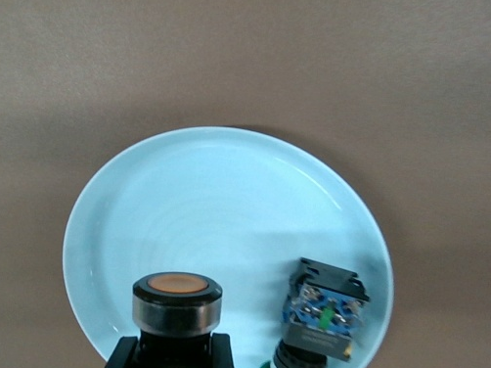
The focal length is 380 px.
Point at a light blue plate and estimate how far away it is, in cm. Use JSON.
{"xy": [226, 205], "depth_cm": 21.0}
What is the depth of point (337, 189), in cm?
18.4
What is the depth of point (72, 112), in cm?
21.4
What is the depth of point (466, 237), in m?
0.192
